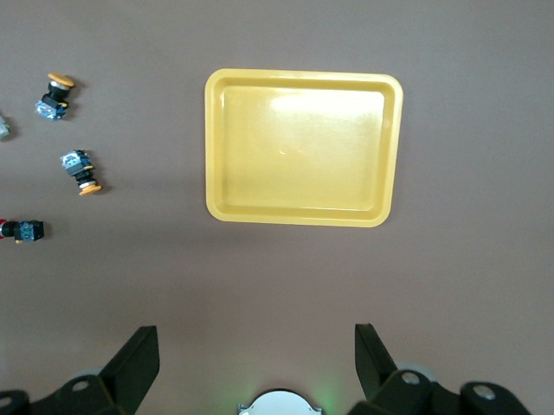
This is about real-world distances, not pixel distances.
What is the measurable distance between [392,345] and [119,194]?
62.5cm

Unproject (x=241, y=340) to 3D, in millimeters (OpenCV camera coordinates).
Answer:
(-80, 276, 701)

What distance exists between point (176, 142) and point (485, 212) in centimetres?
58.7

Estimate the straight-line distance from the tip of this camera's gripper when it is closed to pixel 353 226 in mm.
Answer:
475

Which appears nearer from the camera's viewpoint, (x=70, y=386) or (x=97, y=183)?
(x=70, y=386)

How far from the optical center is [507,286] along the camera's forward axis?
2.136 ft

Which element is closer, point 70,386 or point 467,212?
point 70,386

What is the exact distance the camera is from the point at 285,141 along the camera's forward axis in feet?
1.988

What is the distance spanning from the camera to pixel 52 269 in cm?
68.1

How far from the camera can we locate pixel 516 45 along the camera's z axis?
0.554 metres

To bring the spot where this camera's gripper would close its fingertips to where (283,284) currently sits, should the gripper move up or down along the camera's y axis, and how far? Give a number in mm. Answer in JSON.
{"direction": "down", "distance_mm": 92}

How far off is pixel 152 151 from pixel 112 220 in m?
0.161

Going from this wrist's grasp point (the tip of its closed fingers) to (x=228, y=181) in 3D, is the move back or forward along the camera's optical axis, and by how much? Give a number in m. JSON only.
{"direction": "forward", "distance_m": 0.463}

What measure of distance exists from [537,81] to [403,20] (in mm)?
252

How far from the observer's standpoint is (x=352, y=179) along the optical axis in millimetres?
617

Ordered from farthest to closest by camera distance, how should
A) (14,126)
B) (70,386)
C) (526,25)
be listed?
(14,126)
(526,25)
(70,386)

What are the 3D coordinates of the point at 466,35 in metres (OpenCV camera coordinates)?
(0.313, -0.290, 0.554)

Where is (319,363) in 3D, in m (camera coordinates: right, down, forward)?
(0.086, 0.328, 0.707)

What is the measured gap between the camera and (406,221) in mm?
630

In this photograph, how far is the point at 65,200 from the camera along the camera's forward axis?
64.8 centimetres

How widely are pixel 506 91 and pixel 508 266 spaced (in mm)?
327

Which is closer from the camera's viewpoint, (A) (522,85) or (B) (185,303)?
(A) (522,85)

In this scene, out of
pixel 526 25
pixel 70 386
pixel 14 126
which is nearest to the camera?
pixel 70 386

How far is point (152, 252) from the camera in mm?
664

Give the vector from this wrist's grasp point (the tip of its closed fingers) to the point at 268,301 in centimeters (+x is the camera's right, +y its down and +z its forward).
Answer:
(-1.0, 12.8, 51.5)

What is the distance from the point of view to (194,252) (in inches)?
26.02

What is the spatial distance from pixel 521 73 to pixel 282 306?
0.601 metres
